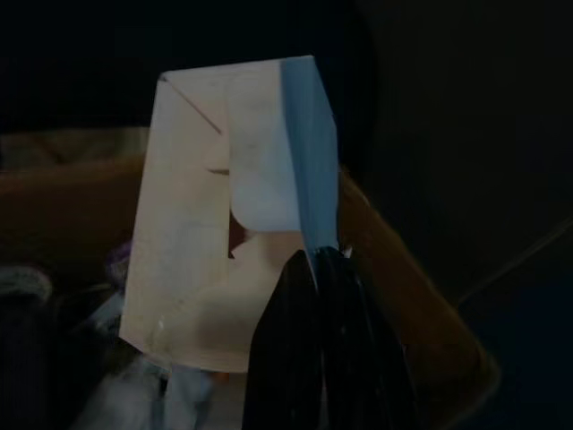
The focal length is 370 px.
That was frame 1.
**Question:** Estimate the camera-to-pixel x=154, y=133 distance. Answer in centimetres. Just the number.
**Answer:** 15.8

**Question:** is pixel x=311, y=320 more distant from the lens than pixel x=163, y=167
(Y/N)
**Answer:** N.

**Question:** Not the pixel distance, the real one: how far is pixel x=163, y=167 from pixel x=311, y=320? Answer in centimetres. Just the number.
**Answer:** 10.3

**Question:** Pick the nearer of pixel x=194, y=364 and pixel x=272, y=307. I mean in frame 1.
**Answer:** pixel x=272, y=307

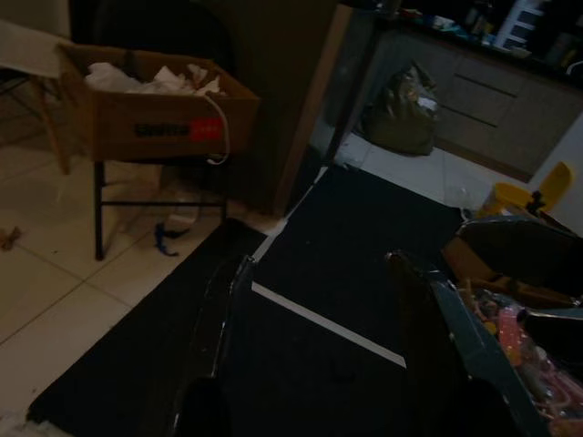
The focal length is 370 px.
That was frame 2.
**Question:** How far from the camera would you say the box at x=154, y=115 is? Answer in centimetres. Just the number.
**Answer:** 88.4

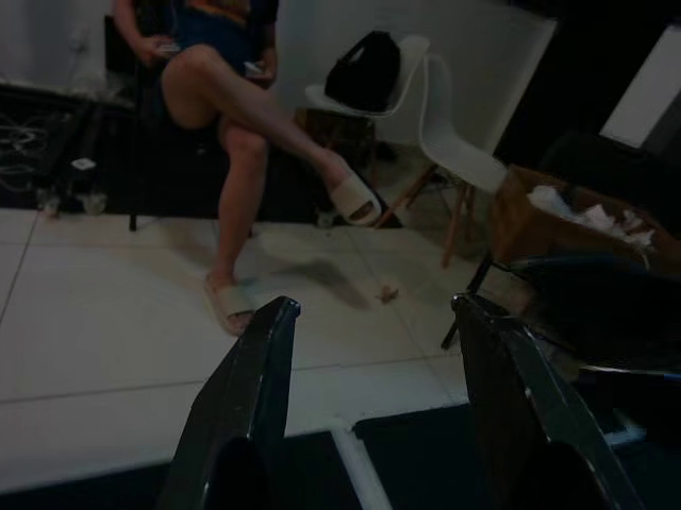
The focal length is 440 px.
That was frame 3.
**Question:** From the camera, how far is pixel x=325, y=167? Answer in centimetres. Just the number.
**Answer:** 116.1

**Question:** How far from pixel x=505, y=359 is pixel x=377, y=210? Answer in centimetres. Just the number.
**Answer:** 111.1

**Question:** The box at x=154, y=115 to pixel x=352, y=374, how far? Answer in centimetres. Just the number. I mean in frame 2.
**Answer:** 84.2

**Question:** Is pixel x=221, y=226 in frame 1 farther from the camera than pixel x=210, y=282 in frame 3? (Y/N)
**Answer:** N.

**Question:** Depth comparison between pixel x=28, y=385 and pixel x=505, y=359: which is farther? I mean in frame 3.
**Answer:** pixel x=28, y=385

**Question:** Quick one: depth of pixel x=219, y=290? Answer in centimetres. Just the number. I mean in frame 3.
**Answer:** 119.0

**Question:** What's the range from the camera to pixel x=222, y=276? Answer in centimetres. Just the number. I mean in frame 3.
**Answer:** 120.5

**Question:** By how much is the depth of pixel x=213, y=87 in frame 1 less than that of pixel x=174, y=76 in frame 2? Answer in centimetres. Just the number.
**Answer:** 84.2

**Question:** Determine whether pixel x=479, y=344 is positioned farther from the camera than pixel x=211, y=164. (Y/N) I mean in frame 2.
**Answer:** N.

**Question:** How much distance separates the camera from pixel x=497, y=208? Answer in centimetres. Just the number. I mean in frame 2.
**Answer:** 167.4

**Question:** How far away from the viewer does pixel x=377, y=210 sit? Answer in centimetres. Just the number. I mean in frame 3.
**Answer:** 118.0

